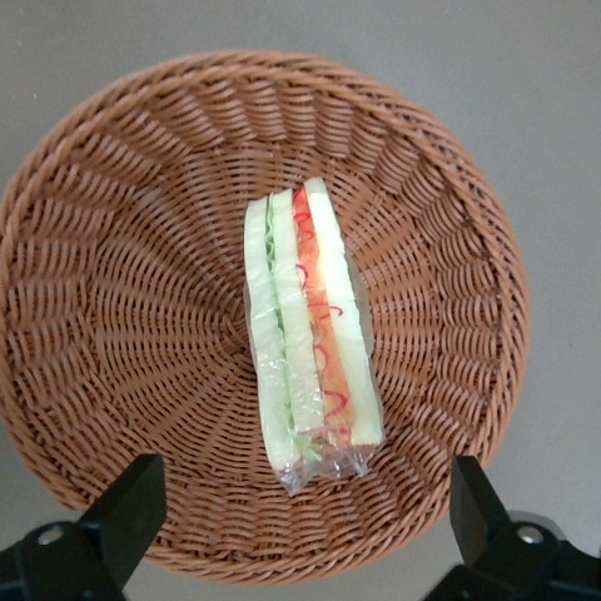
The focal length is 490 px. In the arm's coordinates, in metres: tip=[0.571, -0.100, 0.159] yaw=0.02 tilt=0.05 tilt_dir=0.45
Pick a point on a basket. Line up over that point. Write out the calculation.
Basket: at (108, 287)
Spot straight below the gripper: (313, 429)
Gap right in the picture ≈ -0.126 m
Gap up in the picture ≈ 0.047 m
Picture right, in the arm's axes = (cos(yaw), sin(yaw)) = (cos(0.02), sin(0.02)) = (1.000, 0.020)
Picture up, in the arm's axes = (-sin(yaw), cos(yaw)) = (-0.020, 1.000)
Move = gap right · picture right + gap up · picture up = -0.126 · (1.000, 0.020) + 0.047 · (-0.020, 1.000) = (-0.127, 0.044) m
Goal = tip + move = (0.571, -0.100) + (-0.127, 0.044) = (0.444, -0.056) m
Distance to move = √((-0.127)² + 0.044²) = 0.134 m
Lined up before moving (within 0.02 m)? 0.134 ≥ 0.02, so no
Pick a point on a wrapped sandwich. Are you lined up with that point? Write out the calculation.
Wrapped sandwich: at (306, 338)
Spot straight below the gripper: (313, 429)
Gap right in the picture ≈ -0.002 m
Gap up in the picture ≈ 0.031 m
Picture right, in the arm's axes = (cos(yaw), sin(yaw)) = (cos(0.02), sin(0.02)) = (1.000, 0.020)
Picture up, in the arm's axes = (-sin(yaw), cos(yaw)) = (-0.020, 1.000)
Move = gap right · picture right + gap up · picture up = -0.002 · (1.000, 0.020) + 0.031 · (-0.020, 1.000) = (-0.003, 0.031) m
Goal = tip + move = (0.571, -0.100) + (-0.003, 0.031) = (0.568, -0.069) m
Distance to move = √((-0.003)² + 0.031²) = 0.031 m
Lined up (within 0.02 m)? 0.031 ≥ 0.02, so no
